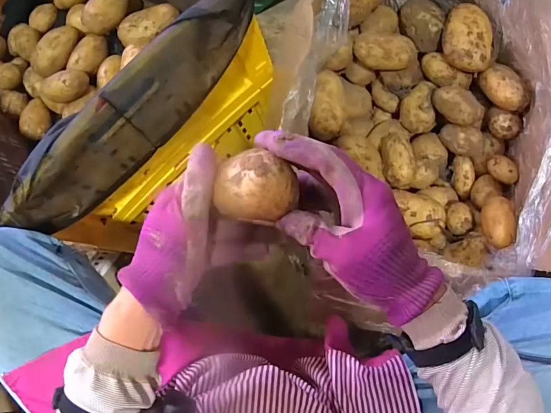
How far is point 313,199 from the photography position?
12.98 inches

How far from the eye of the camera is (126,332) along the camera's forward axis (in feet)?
0.870

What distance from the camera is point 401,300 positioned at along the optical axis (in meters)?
0.268

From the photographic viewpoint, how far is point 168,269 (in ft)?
0.875

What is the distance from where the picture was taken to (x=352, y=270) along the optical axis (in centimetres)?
26.6

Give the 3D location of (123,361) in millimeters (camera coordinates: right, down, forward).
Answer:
(-114, 115, 264)

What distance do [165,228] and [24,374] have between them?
8.80 inches

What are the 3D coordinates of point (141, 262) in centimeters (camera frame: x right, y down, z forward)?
(-9.6, 3.9, 26.8)

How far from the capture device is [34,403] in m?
0.313

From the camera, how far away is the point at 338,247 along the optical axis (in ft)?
0.894

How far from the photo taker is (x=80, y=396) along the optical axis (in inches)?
9.78

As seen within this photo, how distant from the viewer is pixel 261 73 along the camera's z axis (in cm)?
56.1

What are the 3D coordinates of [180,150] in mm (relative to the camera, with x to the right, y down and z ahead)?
(-138, -87, 577)
